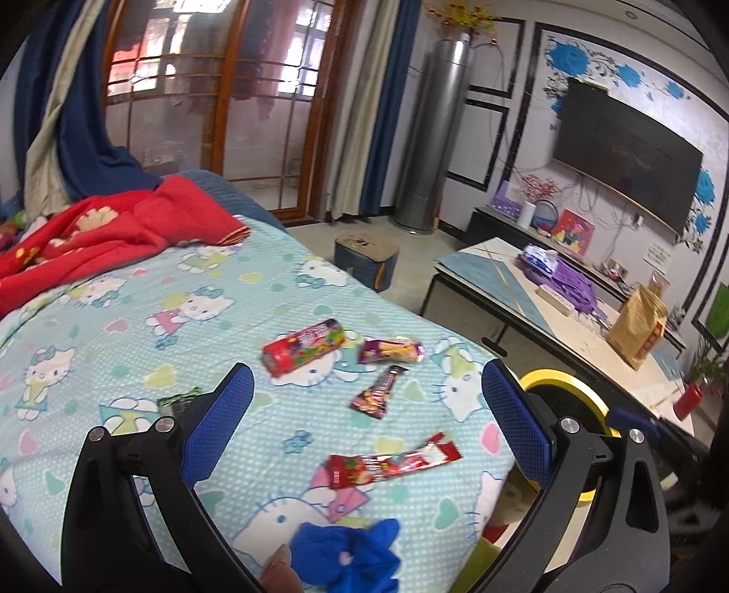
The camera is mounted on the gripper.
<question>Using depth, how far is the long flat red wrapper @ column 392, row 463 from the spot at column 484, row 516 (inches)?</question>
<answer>4.3 in or so.</answer>
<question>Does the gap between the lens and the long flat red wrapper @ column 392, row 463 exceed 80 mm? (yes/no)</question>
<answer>Yes</answer>
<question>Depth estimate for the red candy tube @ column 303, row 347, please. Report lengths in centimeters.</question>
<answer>I'd estimate 28.6 cm.</answer>
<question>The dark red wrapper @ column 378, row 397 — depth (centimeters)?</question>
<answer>It's 26.6 cm away.</answer>
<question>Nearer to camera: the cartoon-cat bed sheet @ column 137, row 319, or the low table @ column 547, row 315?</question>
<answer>Should be the cartoon-cat bed sheet.</answer>
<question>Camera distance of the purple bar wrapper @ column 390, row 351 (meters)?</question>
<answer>It's 0.314 m away.</answer>
